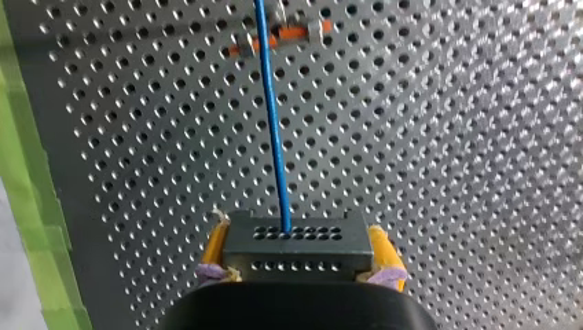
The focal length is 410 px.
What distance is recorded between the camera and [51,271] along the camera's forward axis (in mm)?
392

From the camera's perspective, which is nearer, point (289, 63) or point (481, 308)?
point (289, 63)

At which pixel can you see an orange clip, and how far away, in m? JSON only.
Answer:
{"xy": [293, 33], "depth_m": 0.167}

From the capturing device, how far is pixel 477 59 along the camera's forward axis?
33.3 centimetres

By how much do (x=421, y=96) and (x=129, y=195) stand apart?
26.4 centimetres

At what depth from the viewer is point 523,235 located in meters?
0.404

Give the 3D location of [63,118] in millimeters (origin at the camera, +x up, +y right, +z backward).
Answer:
(47, -185, -336)

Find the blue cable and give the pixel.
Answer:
[271,117]

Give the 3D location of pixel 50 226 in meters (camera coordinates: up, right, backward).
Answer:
(-0.045, -0.219, -0.374)

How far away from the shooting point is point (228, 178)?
36.3 centimetres

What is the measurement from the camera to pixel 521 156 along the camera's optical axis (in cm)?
36.8

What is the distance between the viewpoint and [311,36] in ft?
0.554

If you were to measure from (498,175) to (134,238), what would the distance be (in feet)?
1.110

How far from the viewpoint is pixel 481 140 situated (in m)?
0.361

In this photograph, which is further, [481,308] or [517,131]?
[481,308]

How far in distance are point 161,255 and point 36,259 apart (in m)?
0.115

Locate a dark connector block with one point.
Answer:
(296, 244)

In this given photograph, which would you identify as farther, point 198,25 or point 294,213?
point 294,213

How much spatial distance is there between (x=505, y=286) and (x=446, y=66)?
238 millimetres

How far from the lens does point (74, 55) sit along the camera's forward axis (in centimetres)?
31.7
